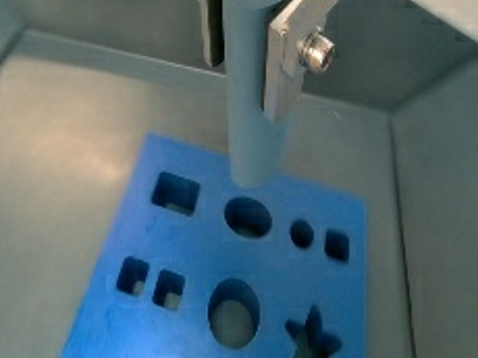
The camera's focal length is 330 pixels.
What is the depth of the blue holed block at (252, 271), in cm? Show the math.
True size: about 23.5 cm
Edges: (94, 271), (364, 271)
Size in the image = 364 - 94 = 270 px
Depth = focal length * true size / size in the image = 330 * 23.5 / 270 = 28.7 cm
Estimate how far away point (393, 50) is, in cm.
39.1
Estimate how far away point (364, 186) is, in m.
0.39
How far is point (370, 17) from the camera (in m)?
0.38
